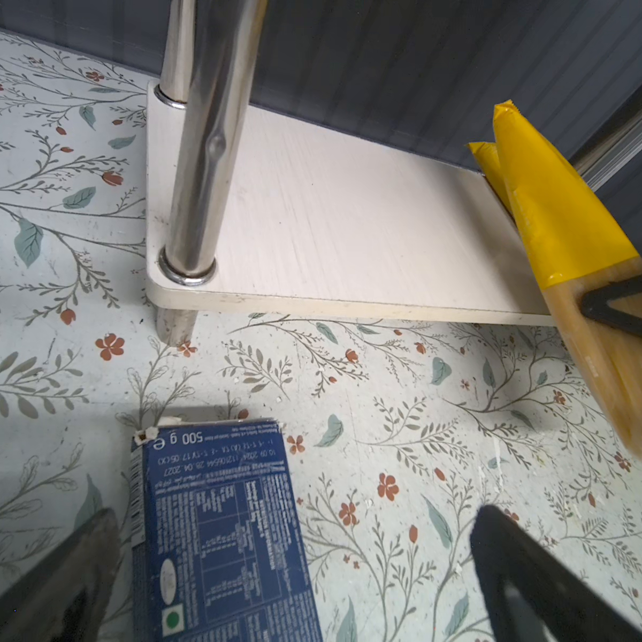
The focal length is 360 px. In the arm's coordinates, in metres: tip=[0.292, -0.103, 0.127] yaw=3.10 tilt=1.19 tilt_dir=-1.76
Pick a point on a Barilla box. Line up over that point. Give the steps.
Barilla box: at (222, 571)
Where the gripper would land: (227, 567)
Error right in the picture: about -0.002 m
Error up in the picture: about -0.001 m
Picture right, in the arm's axes = (cos(yaw), sin(yaw)) = (cos(3.10), sin(3.10)) = (-0.999, 0.042)
Picture up, in the arm's axes = (-sin(yaw), cos(yaw)) = (-0.042, -0.999)
Move = error right * picture right + error up * picture up = -0.002 * (-0.999, 0.042) + (-0.001) * (-0.042, -0.999) = (0.002, 0.001) m
New position = tip + move = (0.292, -0.103) + (0.002, 0.001) = (0.294, -0.102) m
Length of the move = sqrt(0.002^2 + 0.001^2) = 0.002 m
Lined up to begin with (within 0.02 m)? 0.002 < 0.02, so yes
